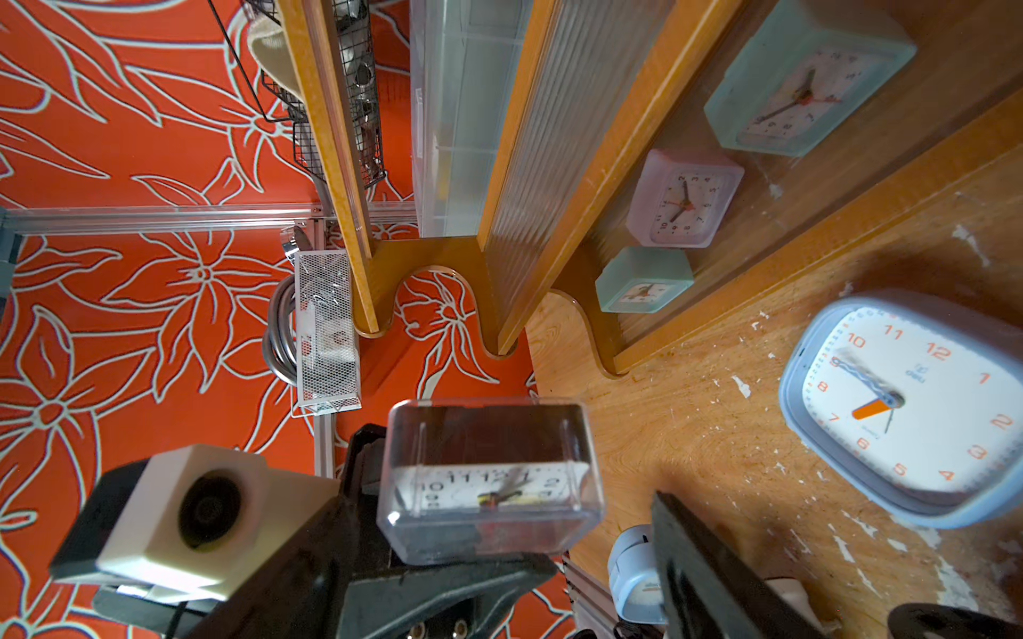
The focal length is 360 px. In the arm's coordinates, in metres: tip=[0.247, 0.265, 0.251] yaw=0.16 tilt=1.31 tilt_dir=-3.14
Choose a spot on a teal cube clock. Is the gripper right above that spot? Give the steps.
Teal cube clock: at (826, 49)
Going straight down, the gripper lands: right of the image
Gap right in the image ~ -0.072 m
Gap up in the image ~ 0.133 m
Image right, in the arm's axes = (cos(yaw), sin(yaw)) = (cos(0.16), sin(0.16)) = (0.987, 0.159)
Image up, in the arm's axes = (-sin(yaw), cos(yaw)) = (-0.159, 0.987)
Move = gap right * image right + gap up * image up = -0.072 * (0.987, 0.159) + 0.133 * (-0.159, 0.987) = (-0.092, 0.120) m
New position = tip + move = (0.247, 0.265) + (-0.092, 0.120) = (0.155, 0.385) m
Distance to move = sqrt((-0.092)**2 + 0.120**2) = 0.151 m
Lined up (within 0.02 m)? 0.151 >= 0.02, so no
